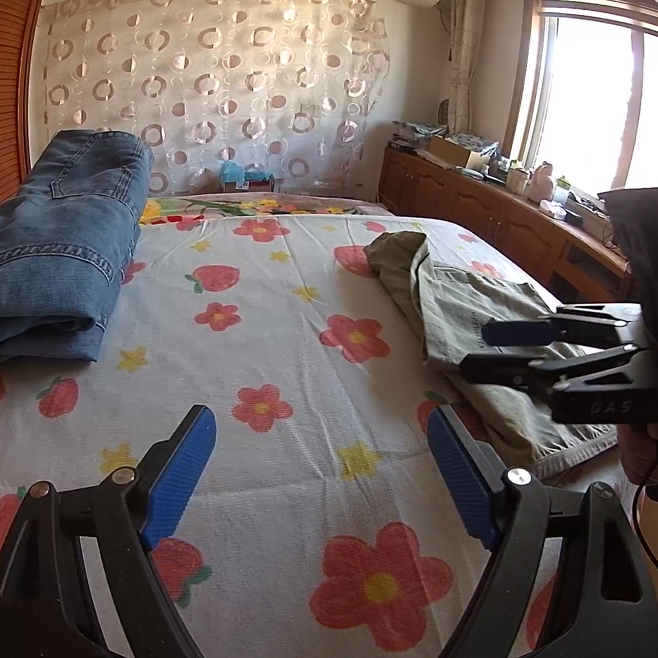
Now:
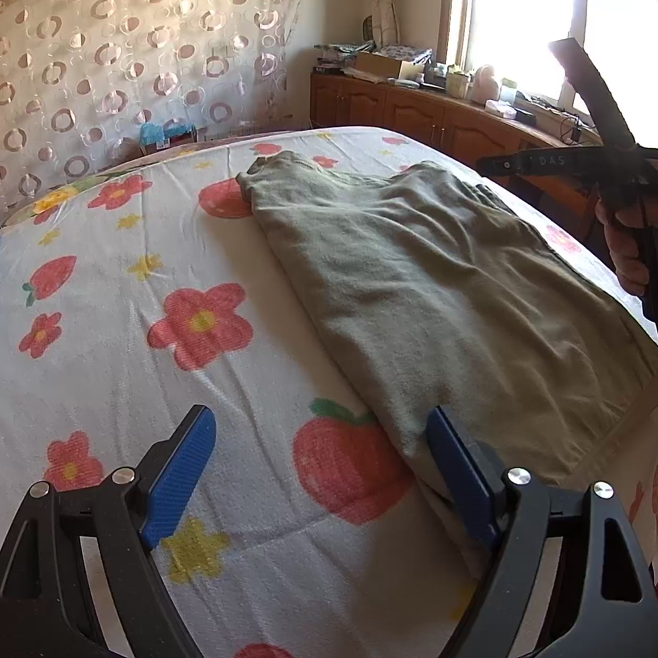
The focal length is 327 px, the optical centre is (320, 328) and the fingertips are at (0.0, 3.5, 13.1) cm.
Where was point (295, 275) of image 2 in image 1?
[414, 323]
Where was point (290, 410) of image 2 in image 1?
[413, 393]
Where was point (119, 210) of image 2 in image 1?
[267, 244]
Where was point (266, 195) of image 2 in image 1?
[391, 267]
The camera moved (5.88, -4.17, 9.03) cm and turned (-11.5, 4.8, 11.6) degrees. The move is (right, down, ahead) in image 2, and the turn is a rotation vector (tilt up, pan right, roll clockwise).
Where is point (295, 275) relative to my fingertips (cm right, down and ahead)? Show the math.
In image 1: (414, 323)
Lens distortion: small
Without the rotation = (414, 323) rotated by (11.5, -4.8, -11.6) degrees = (378, 241)
Disparity in x = 378 − 295 = 83 px
Pixels from centre = 378 − 320 = 58 px
Depth = (focal length × move right − pixels from centre × move ahead) ÷ disparity = (327 × 5.88 − 58 × 9.03) ÷ 83 = (1922.76 − 523.74) ÷ 83 = 1399.02 ÷ 83 = 16.9 cm
Right of the camera = (x − centre x) × depth ÷ focal length = (295 − 320) × 16.9 ÷ 327 = -1.3 cm
Down from the camera = (y − centre y) × depth ÷ focal length = (275 − 328) × 16.9 ÷ 327 = -2.7 cm
From the fingertips = (right, down, depth) − fingertips = (-1.3, -2.7, 16.9) − (0.0, 3.5, 13.1) = (-1.3, -6.2, 3.8) cm
Between the fingers? no
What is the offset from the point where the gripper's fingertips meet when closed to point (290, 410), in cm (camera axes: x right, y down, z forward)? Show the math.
In image 1: (413, 393)
Lens distortion: small
Without the rotation = (413, 393) rotated by (11.5, -4.8, -11.6) degrees = (387, 310)
Disparity in y = 310 − 410 = -100 px
Pixels from centre = 310 − 328 = -18 px
Depth = (focal length × move down − pixels from centre × move ahead) ÷ disparity = (327 × (-4.17) − (-18) × 9.03) ÷ (-100) = (-1363.59 − (-162.54)) ÷ (-100) = -1201.05 ÷ (-100) = 12.0 cm
Right of the camera = (x − centre x) × depth ÷ focal length = (290 − 320) × 12.0 ÷ 327 = -1.1 cm
Down from the camera = (y − centre y) × depth ÷ focal length = (410 − 328) × 12.0 ÷ 327 = 3.0 cm
From the fingertips = (right, down, depth) − fingertips = (-1.1, 3.0, 12.0) − (0.0, 3.5, 13.1) = (-1.1, -0.5, -1.1) cm
Between the fingers? yes
